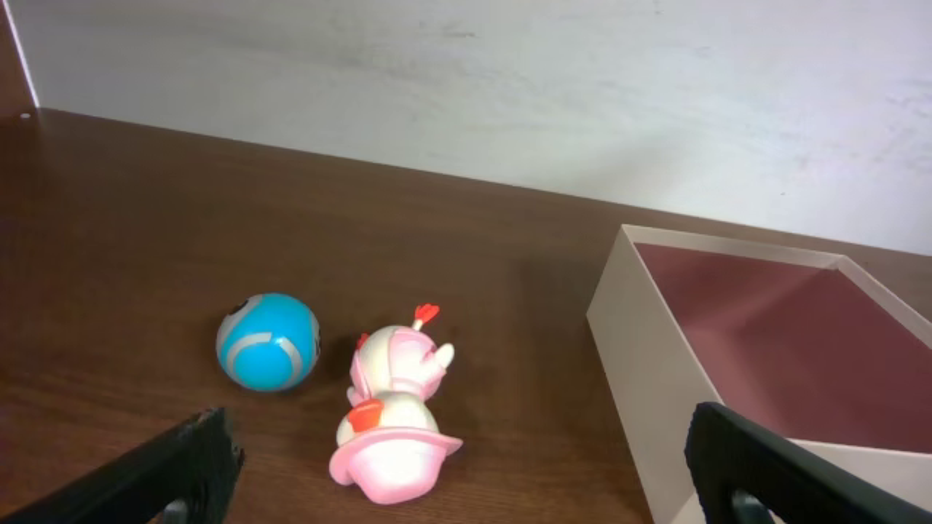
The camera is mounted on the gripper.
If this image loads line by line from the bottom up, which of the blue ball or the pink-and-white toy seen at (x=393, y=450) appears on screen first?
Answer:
The pink-and-white toy.
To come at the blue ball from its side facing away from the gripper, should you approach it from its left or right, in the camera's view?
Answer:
Left.
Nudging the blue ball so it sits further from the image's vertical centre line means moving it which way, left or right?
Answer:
Left.
